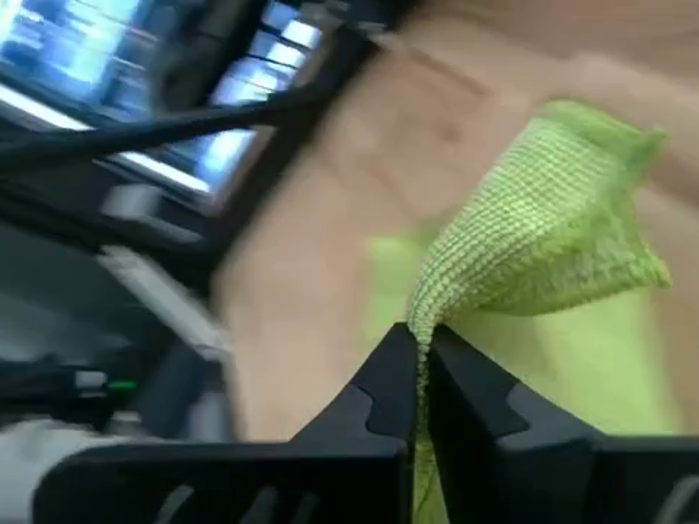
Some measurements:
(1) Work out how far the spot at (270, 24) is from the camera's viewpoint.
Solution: roughly 717 millimetres
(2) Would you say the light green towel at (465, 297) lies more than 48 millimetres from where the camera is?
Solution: yes
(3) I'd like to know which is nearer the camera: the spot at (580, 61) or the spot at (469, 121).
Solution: the spot at (580, 61)
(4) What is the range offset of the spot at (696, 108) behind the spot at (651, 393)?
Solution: roughly 30 millimetres
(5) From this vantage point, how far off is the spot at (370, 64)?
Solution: roughly 440 millimetres
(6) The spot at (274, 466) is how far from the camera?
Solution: roughly 35 millimetres
